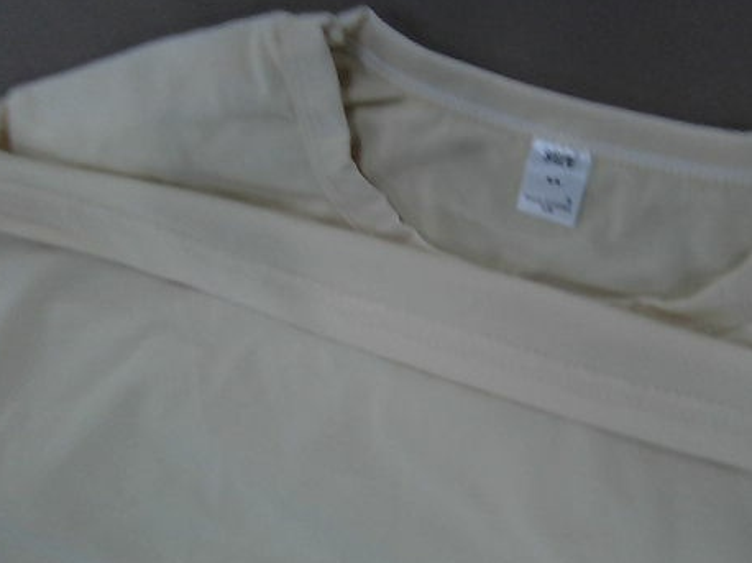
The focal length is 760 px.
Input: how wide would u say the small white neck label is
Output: 2.0 cm.
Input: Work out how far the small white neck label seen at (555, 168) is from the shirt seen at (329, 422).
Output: 13.9 cm.
